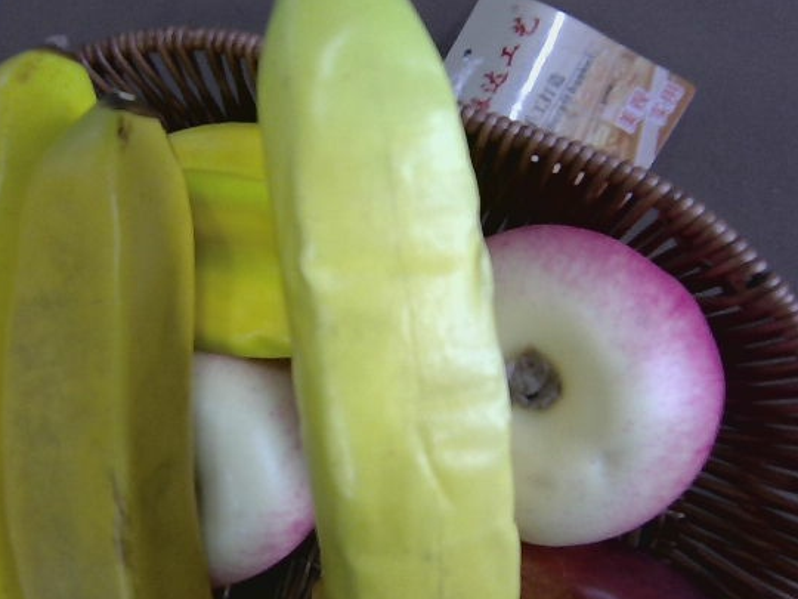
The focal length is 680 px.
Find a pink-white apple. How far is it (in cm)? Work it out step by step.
Position in the image: (608, 343)
Edges: (598, 233), (628, 529)
Span in pixels = √((628 − 598)² + (529 − 233)²) = 298 px
Real span ≈ 7.0 cm
Depth = focal length × real span / span in pixels = 680 × 7.0 / 298 = 16.0 cm
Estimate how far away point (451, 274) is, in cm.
10.3
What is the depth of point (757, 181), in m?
0.20
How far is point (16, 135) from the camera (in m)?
0.17
